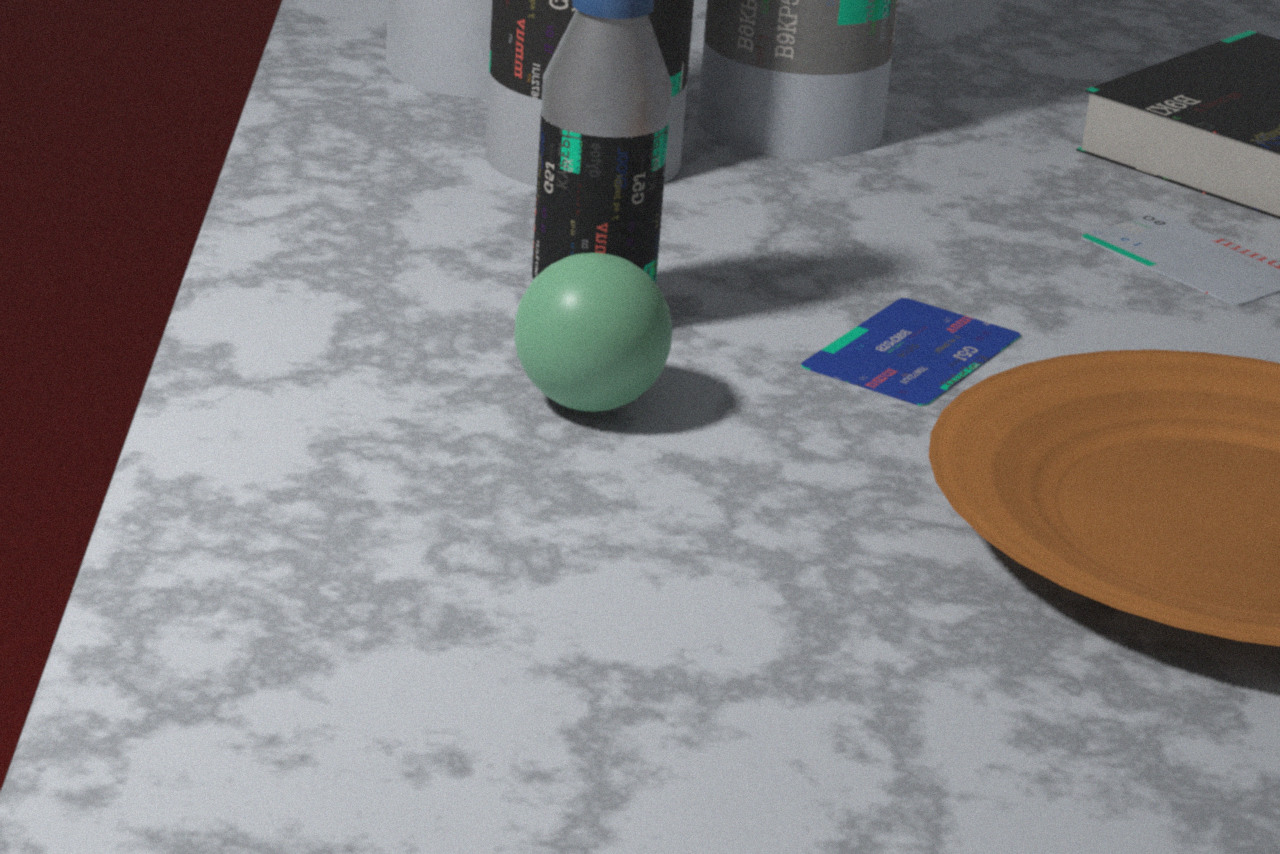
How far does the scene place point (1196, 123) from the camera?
1188 millimetres

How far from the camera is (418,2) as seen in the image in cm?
122.9

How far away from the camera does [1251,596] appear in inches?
33.44

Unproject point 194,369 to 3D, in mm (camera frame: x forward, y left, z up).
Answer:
(954, 162, 21)

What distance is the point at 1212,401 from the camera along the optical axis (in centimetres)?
96.6

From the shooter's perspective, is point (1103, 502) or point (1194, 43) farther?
point (1194, 43)

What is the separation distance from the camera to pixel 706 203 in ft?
3.736

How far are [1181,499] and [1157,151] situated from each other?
1.108 ft

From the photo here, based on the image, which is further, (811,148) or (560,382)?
(811,148)

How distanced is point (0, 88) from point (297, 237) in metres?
2.411

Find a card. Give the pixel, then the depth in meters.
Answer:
(911, 351), 1.011 meters

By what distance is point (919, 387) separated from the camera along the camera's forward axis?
0.983m

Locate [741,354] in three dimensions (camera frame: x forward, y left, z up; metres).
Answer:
(1.000, -0.039, 0.028)

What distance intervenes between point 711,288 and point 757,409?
110 millimetres

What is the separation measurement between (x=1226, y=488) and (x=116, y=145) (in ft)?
8.093

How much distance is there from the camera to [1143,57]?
137.0 cm

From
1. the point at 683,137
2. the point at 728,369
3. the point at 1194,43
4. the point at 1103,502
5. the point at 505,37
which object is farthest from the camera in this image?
the point at 1194,43

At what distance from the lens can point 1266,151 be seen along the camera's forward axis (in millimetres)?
1167
